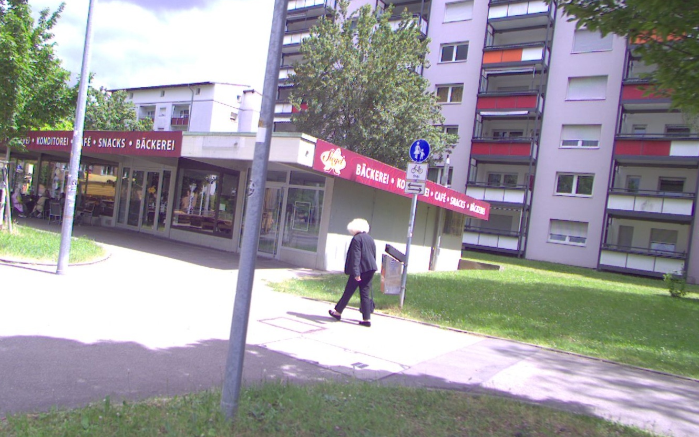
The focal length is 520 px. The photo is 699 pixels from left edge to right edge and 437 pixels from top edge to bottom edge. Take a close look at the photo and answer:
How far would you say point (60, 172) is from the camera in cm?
3464

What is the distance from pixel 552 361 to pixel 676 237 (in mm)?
26831

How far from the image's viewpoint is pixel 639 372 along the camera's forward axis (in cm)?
700

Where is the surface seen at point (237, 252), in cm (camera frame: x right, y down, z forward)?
(-379, 112, 1721)

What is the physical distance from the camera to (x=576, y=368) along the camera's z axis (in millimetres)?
6815

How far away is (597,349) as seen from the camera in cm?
792

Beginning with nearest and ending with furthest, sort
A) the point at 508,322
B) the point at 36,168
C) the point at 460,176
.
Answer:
the point at 508,322 → the point at 36,168 → the point at 460,176

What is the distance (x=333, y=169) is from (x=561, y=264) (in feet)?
70.1

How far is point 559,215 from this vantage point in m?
32.3

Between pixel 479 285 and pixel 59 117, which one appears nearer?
pixel 59 117

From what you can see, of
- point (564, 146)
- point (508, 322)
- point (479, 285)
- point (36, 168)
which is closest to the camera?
point (508, 322)

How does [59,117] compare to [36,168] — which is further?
[36,168]

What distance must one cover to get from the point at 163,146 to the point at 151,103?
207 ft

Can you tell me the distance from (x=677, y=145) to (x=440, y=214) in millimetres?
13793

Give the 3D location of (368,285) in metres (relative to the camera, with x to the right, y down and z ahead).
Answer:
(0.26, 0.97, 7.87)

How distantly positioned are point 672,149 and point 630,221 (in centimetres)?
471

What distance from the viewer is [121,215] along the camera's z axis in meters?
21.3

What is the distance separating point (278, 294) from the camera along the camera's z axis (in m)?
10.3

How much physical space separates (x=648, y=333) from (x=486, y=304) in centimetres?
303

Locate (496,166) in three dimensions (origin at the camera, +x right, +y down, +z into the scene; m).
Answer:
(9.74, -3.30, 35.79)

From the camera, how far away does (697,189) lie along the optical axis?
2790 cm

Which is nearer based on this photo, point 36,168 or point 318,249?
point 318,249

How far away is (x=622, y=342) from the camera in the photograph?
28.0 feet
